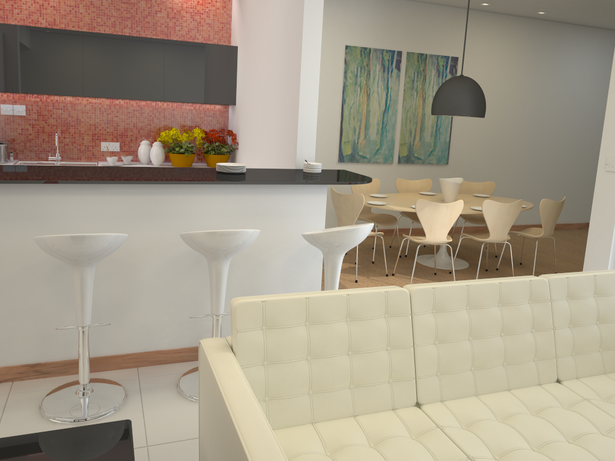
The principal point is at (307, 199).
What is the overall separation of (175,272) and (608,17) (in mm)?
7128

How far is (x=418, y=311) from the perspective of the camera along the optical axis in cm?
232

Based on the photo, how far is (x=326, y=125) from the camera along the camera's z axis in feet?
22.7

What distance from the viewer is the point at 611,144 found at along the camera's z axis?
4688mm

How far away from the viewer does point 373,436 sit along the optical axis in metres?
2.06

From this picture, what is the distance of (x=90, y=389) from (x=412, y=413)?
5.92 ft

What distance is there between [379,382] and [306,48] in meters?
2.68

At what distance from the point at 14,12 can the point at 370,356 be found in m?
5.30

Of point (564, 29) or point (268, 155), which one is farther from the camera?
point (564, 29)

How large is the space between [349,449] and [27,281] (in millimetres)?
2142

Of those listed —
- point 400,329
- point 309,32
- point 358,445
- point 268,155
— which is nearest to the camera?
point 358,445

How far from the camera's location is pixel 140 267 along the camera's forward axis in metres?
3.29

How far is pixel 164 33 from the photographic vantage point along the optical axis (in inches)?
237

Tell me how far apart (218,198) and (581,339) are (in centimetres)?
218

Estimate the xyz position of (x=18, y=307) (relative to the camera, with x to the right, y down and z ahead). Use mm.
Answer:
(-1673, 630, 3083)

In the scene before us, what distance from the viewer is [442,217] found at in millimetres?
5165

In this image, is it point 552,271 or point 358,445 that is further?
point 552,271

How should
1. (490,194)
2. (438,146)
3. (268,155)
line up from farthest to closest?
1. (438,146)
2. (490,194)
3. (268,155)

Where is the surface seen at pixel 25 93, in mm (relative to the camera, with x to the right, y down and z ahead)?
(-2828, -1062, 5333)

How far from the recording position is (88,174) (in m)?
3.23

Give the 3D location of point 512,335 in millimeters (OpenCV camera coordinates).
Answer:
(960, 640, 2488)

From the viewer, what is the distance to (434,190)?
767 centimetres

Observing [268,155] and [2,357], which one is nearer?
[2,357]
